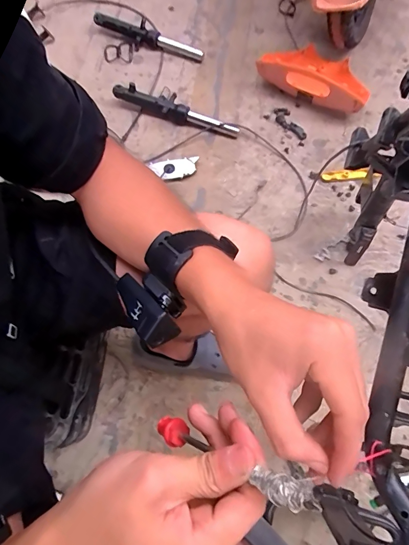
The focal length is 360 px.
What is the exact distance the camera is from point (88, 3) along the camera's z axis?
114.1cm

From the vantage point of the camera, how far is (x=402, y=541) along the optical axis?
0.769 ft

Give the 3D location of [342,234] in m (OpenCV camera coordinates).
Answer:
(0.317, -0.087, 0.826)

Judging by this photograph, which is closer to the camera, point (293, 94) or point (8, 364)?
point (8, 364)

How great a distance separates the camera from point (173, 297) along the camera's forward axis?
0.30m

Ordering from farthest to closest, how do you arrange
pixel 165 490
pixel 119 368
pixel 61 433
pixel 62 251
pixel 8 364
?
pixel 119 368 → pixel 61 433 → pixel 8 364 → pixel 62 251 → pixel 165 490

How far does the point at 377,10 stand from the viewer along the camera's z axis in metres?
1.19

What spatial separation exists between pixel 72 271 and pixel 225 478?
26.6 cm

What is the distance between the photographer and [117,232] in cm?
32.1

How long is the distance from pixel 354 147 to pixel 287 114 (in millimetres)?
537

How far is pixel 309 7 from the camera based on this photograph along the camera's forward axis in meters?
1.07

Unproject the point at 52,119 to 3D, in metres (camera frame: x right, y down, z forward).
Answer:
(-0.128, -0.129, 0.304)

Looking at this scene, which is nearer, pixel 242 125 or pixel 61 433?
pixel 61 433

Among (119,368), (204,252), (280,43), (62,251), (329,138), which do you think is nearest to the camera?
(204,252)

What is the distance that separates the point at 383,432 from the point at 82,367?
0.51 m

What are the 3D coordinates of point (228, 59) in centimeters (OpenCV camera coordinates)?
(7.1, -62.0, 104.7)

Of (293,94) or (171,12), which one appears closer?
(293,94)

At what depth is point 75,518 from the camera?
0.20 m

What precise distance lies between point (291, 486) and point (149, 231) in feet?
0.68

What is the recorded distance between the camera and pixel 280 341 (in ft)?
0.69

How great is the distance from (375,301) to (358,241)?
49.5 cm

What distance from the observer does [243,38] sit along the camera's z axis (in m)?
1.05

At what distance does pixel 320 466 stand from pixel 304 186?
0.77 metres
